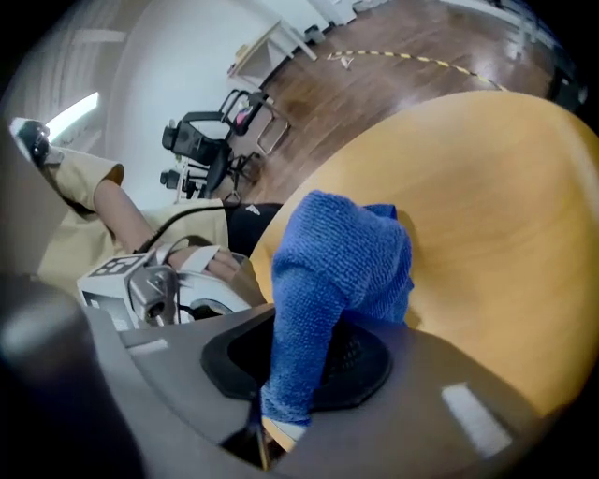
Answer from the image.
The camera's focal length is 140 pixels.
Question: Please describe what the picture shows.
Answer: A fisheye view shows a gripper holding a blue cloth beside a round wooden-toned table, with a person's arm and a handheld device to the left and office chairs in the background.

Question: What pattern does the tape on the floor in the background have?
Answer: Black and yellow stripes

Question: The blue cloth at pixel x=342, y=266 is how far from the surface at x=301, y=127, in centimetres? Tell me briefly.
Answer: Close to 162.7 cm.

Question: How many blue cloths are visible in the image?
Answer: There is one blue cloth.

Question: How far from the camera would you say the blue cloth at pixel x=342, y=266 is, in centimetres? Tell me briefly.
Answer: About 7.0 cm from the camera.

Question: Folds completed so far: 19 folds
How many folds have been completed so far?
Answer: 19 folds

